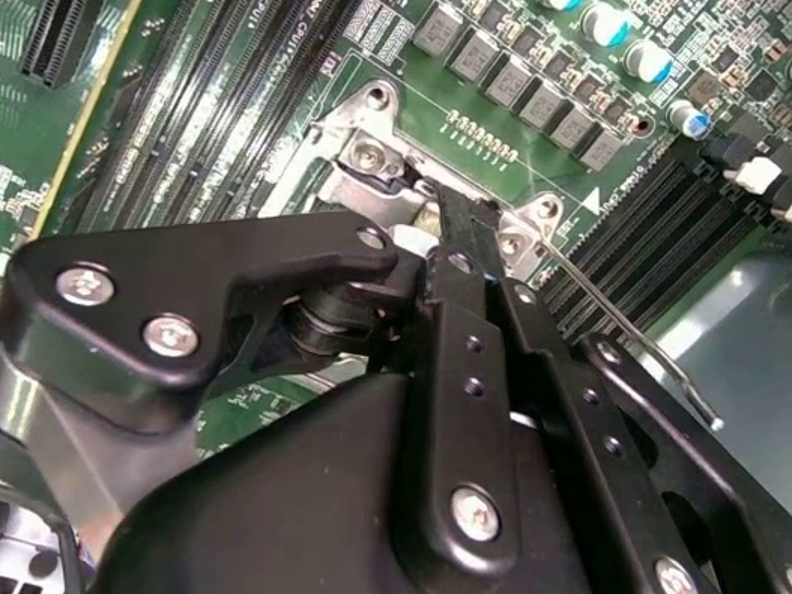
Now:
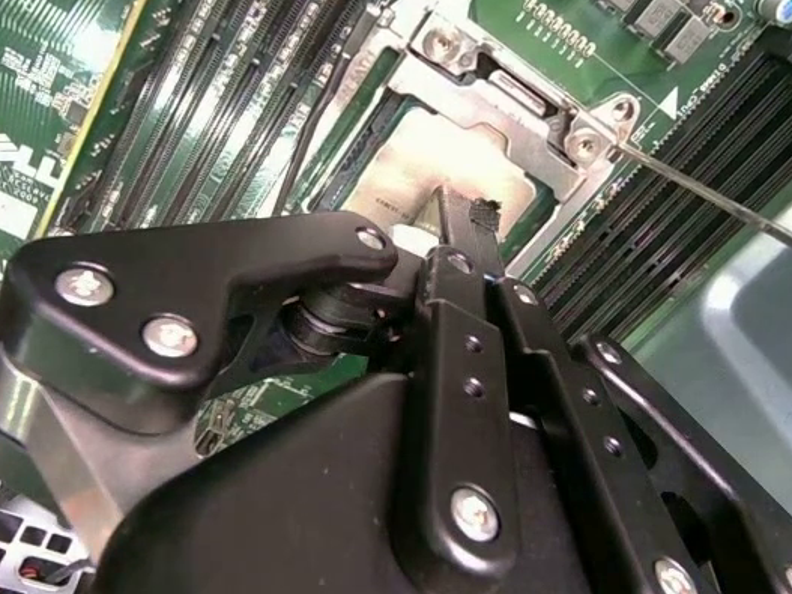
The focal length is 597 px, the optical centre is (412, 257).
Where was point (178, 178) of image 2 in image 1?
hidden
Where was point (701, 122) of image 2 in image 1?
[623, 217]
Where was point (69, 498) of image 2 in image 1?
on the gripper
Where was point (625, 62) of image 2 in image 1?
[548, 165]
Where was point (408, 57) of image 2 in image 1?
[336, 170]
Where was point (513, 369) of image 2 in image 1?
on the gripper
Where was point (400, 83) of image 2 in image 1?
[329, 193]
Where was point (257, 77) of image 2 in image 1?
[196, 187]
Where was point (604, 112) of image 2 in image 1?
[530, 210]
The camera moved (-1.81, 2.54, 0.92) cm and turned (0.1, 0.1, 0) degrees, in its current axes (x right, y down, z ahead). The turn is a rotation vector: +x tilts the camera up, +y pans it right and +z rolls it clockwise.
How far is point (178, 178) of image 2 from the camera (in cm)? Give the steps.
Same point in image 1: hidden, so can't triangulate
Depth ≈ 15.5 cm
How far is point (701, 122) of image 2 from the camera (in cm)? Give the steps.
Same point in image 1: (623, 217)
Lens distortion: small
With the camera's turn undone = (623, 217) rotated by (-0.1, -0.1, 0) degrees = (622, 218)
Parallax in y = 218 − 122 = 96 px
Pixels from centre = 218 − 257 = -39 px
Depth = (focal length × move down − pixels from centre × move ahead) ÷ parallax = (597 × 2.54 − (-39) × 0.92) ÷ 96 = (1516.38 − (-35.88)) ÷ 96 = 1552.26 ÷ 96 = 16.2 cm
